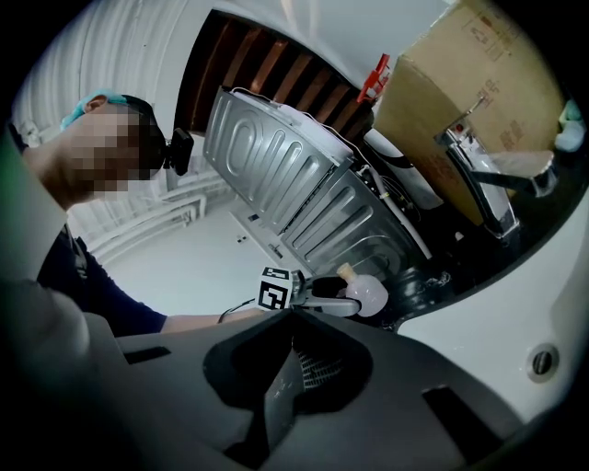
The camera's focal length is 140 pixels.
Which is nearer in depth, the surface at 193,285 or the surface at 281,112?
Pretty sure it's the surface at 281,112.

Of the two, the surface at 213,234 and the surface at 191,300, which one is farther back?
The surface at 213,234, by depth.

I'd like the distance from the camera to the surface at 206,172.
Somewhere near 1.54 metres.

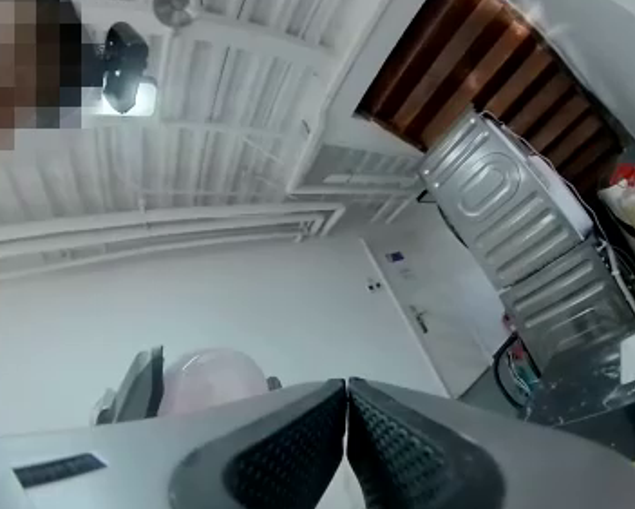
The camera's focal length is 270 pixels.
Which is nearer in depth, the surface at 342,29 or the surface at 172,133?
Pretty sure it's the surface at 342,29.

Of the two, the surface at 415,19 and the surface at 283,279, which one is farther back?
The surface at 283,279, by depth.

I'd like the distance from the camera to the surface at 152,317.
Somewhere near 1.83 metres.

